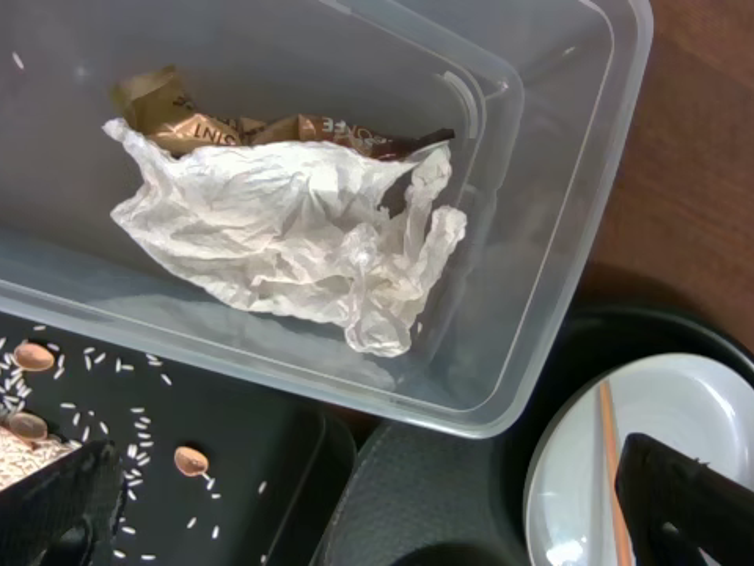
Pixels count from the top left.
Compute the depth of the plate near (685, 401) in camera coordinates. I need it in inches.
Answer:
13.3
What is the lateral distance, with direction, from the gripper tips to the plate near (685, 401) (inches)?
Answer:
8.2 to the right
